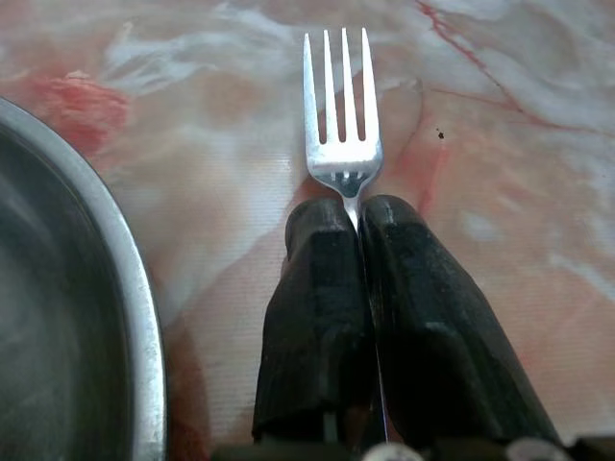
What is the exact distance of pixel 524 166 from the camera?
146 mm

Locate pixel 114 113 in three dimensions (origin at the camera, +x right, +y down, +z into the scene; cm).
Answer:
(-7.1, -4.0, 14.0)

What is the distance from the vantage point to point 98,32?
0.544 ft

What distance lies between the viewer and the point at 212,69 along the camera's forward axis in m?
0.159

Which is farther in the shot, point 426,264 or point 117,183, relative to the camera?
point 117,183

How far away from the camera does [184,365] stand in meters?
0.094

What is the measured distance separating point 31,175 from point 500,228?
5.55 inches

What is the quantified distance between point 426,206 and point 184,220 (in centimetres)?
7.9

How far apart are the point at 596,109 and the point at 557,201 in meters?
0.068

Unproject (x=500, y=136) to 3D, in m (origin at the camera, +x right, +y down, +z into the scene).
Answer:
(0.078, -0.035, 0.154)

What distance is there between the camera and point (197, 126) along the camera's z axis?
140mm

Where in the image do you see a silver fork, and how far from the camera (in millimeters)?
(333, 134), 135 millimeters

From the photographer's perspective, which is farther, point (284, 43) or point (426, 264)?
point (284, 43)

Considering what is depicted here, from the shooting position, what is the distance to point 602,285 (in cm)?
12.1

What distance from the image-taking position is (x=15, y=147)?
9.7cm

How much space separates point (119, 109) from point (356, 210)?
0.096 meters

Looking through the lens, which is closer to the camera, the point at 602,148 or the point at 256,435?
the point at 256,435

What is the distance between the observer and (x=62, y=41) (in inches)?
6.31
